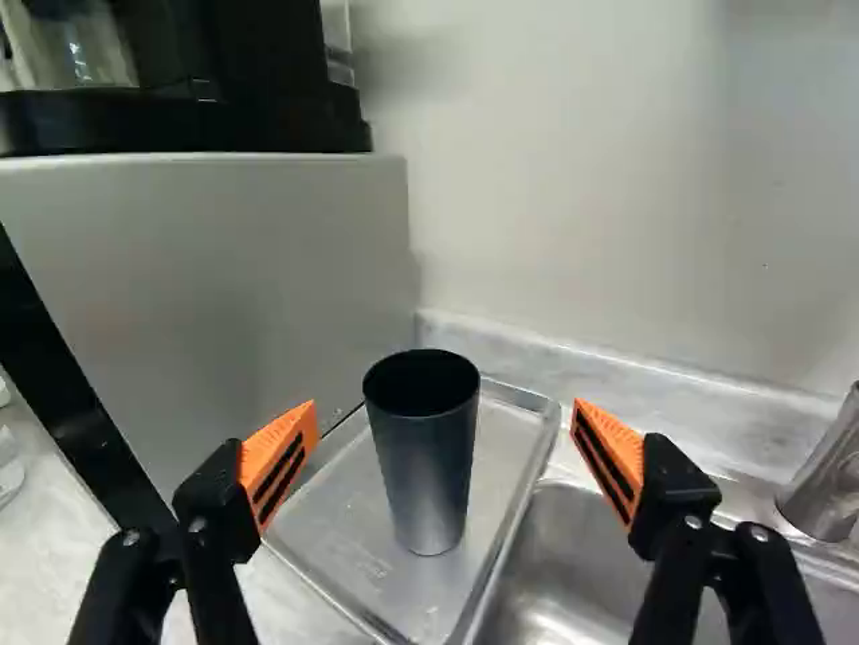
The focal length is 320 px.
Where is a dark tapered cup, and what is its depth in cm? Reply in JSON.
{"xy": [427, 457], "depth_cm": 22.3}
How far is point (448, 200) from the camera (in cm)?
46.1
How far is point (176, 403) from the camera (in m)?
0.23
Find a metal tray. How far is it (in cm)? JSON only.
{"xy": [329, 571], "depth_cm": 27.5}
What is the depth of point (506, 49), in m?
0.35
